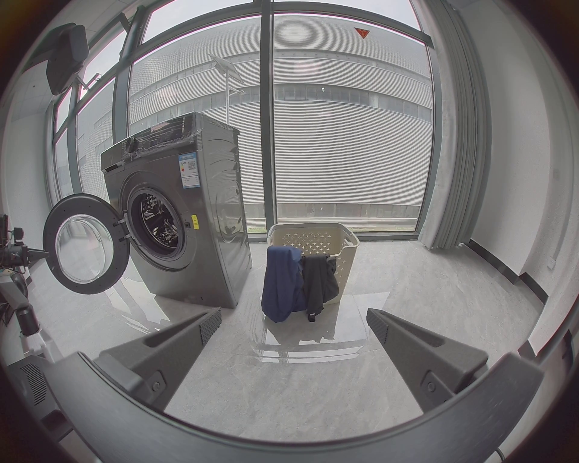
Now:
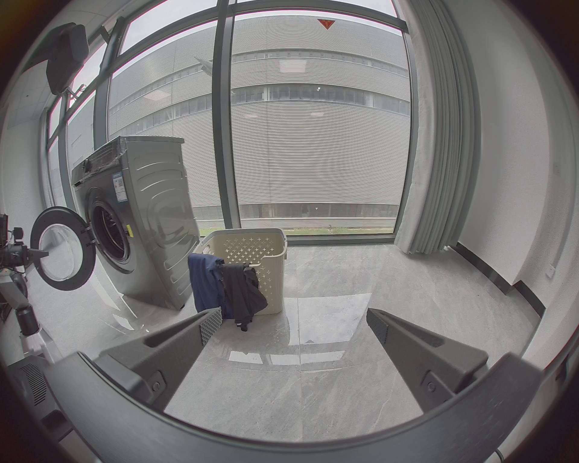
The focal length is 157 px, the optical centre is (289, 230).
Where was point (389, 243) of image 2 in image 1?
[412, 239]
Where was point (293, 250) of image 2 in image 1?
hidden
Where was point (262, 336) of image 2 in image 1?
[330, 325]
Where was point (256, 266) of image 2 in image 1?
[336, 256]
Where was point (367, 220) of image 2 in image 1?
[393, 218]
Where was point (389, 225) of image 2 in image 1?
[411, 224]
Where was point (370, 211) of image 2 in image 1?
[397, 209]
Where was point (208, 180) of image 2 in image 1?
[247, 176]
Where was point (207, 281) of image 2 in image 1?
[290, 272]
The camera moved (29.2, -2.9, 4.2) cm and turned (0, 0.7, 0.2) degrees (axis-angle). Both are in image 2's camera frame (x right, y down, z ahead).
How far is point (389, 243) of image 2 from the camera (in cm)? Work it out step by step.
Same point in image 1: (412, 239)
Lens distortion: too large to triangulate
Depth ≈ 128.4 cm
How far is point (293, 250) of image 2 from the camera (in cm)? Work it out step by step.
Same point in image 1: hidden, so can't triangulate
Depth ≈ 122.0 cm
